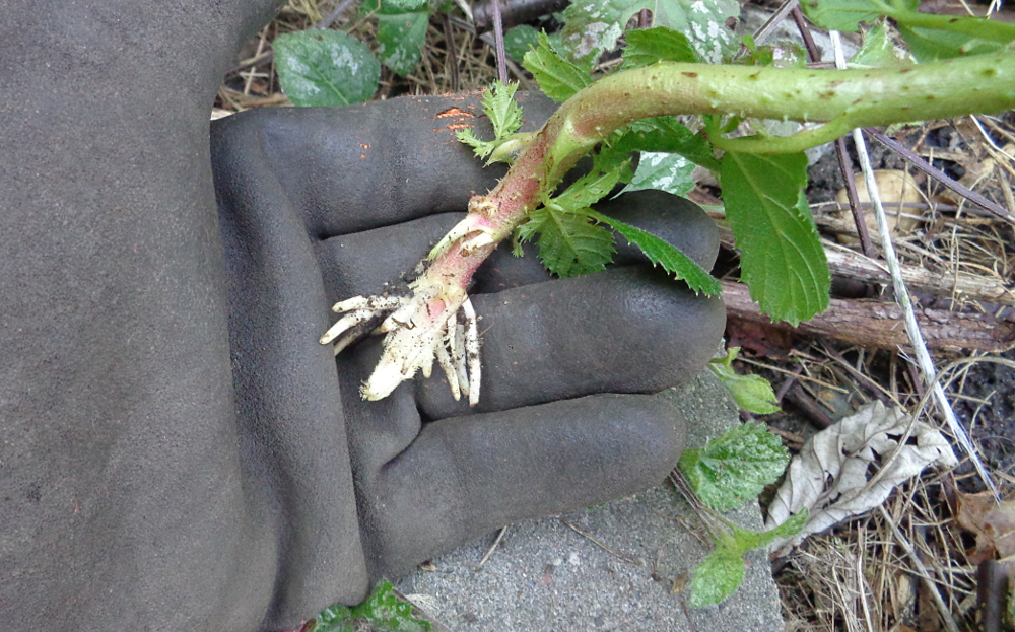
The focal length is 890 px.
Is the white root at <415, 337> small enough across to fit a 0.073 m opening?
yes
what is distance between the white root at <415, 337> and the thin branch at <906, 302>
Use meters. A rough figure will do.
0.12 m
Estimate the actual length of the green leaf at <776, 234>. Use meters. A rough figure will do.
0.03 m
